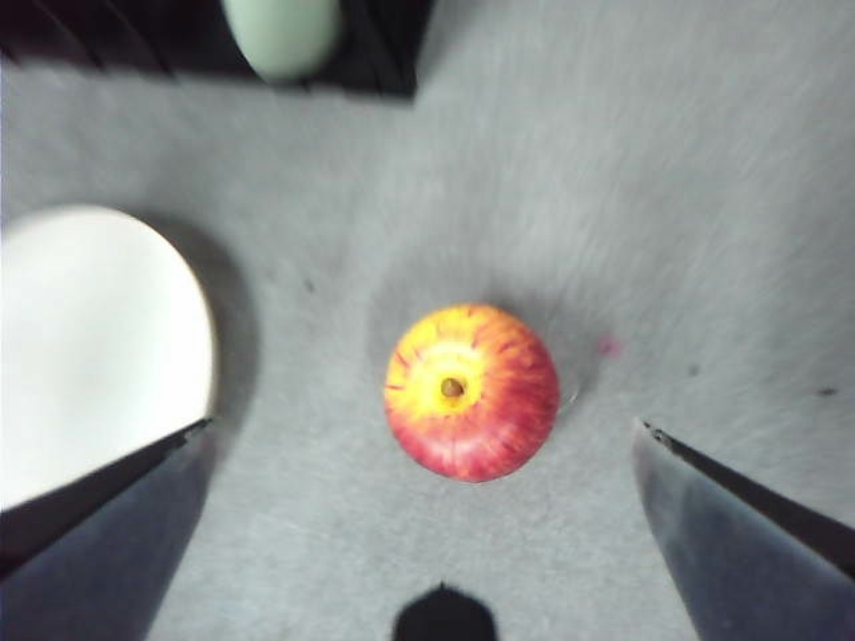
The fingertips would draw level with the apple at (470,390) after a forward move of 9 centimeters.
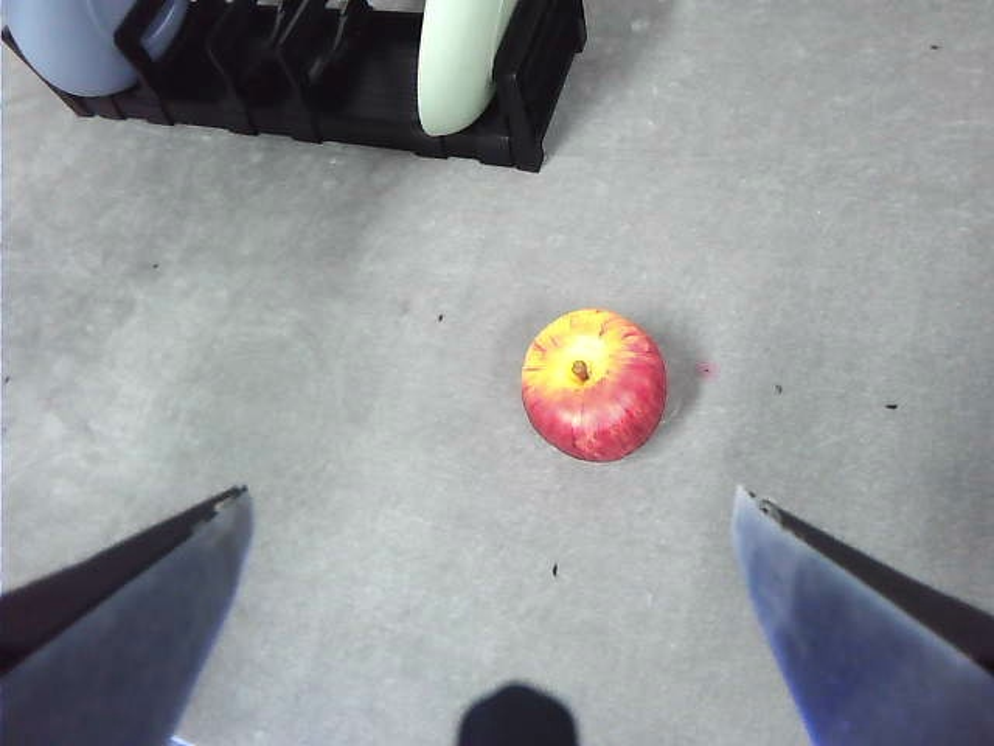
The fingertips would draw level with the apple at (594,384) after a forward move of 18 centimeters.
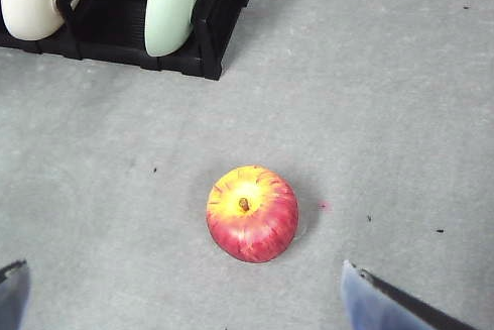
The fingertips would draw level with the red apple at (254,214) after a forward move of 18 centimeters.
